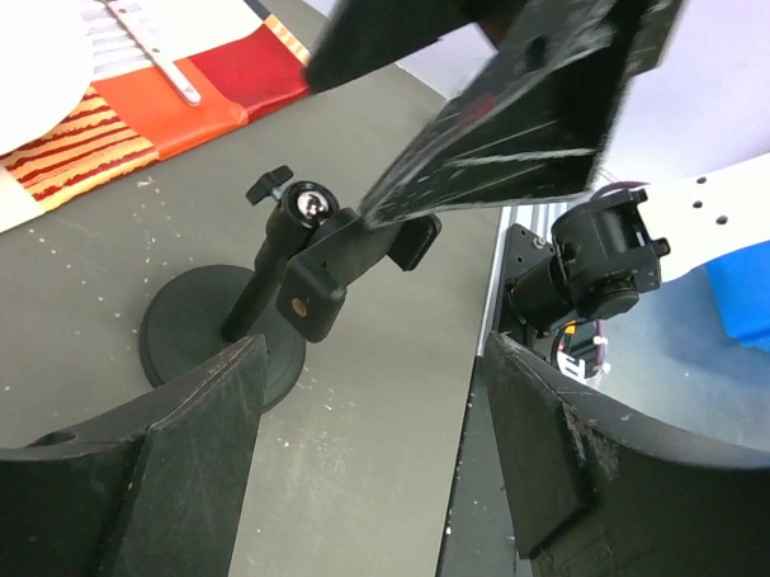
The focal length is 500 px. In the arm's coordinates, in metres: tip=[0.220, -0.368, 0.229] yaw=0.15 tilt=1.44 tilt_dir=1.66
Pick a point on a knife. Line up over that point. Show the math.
Knife: pixel (108, 0)
Spot straight below the gripper: (233, 473)
Gap right in the picture ≈ -0.173 m
Gap up in the picture ≈ 0.369 m
Picture right, in the arm's axes = (cos(yaw), sin(yaw)) = (cos(0.15), sin(0.15)) = (0.989, 0.149)
Picture up, in the arm's axes = (-sin(yaw), cos(yaw)) = (-0.149, 0.989)
Move = gap right · picture right + gap up · picture up = -0.173 · (0.989, 0.149) + 0.369 · (-0.149, 0.989) = (-0.226, 0.339) m
Target = tip + move = (0.220, -0.368) + (-0.226, 0.339) = (-0.006, -0.029) m
Length of the move = √((-0.226)² + 0.339²) = 0.407 m
Lined up before the move (within 0.02 m)? 0.407 ≥ 0.02, so no
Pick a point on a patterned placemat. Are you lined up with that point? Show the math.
Patterned placemat: pixel (131, 123)
Spot straight below the gripper: (233, 473)
Gap right in the picture ≈ -0.122 m
Gap up in the picture ≈ 0.244 m
Picture right, in the arm's axes = (cos(yaw), sin(yaw)) = (cos(0.15), sin(0.15)) = (0.989, 0.149)
Picture up, in the arm's axes = (-sin(yaw), cos(yaw)) = (-0.149, 0.989)
Move = gap right · picture right + gap up · picture up = -0.122 · (0.989, 0.149) + 0.244 · (-0.149, 0.989) = (-0.157, 0.223) m
Target = tip + move = (0.220, -0.368) + (-0.157, 0.223) = (0.063, -0.145) m
Length of the move = √((-0.157)² + 0.223²) = 0.273 m
Lined up (within 0.02 m)? 0.273 ≥ 0.02, so no
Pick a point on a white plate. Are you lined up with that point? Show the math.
White plate: pixel (24, 42)
Spot straight below the gripper: (233, 473)
Gap right in the picture ≈ -0.198 m
Gap up in the picture ≈ 0.263 m
Picture right, in the arm's axes = (cos(yaw), sin(yaw)) = (cos(0.15), sin(0.15)) = (0.989, 0.149)
Picture up, in the arm's axes = (-sin(yaw), cos(yaw)) = (-0.149, 0.989)
Move = gap right · picture right + gap up · picture up = -0.198 · (0.989, 0.149) + 0.263 · (-0.149, 0.989) = (-0.235, 0.231) m
Target = tip + move = (0.220, -0.368) + (-0.235, 0.231) = (-0.015, -0.137) m
Length of the move = √((-0.235)² + 0.231²) = 0.330 m
Lined up (within 0.02 m)? 0.330 ≥ 0.02, so no
